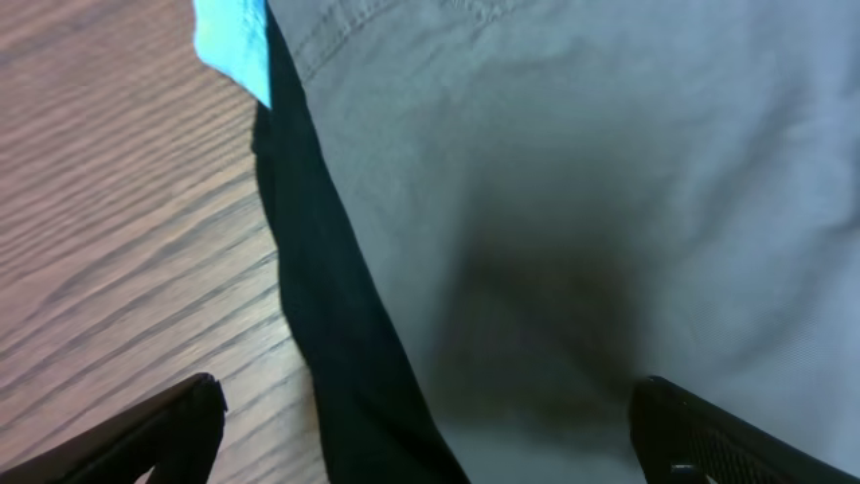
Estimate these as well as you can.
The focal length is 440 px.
As seen in the photo, from the black garment at <383, 444> the gripper is off to the right.
For the black garment at <383, 444> versus the grey cloth at <593, 152> in the camera frame, the vertical direction is down.
In this photo, the way the black garment at <383, 444> must go, left or right, to reach the grey cloth at <593, 152> is right.
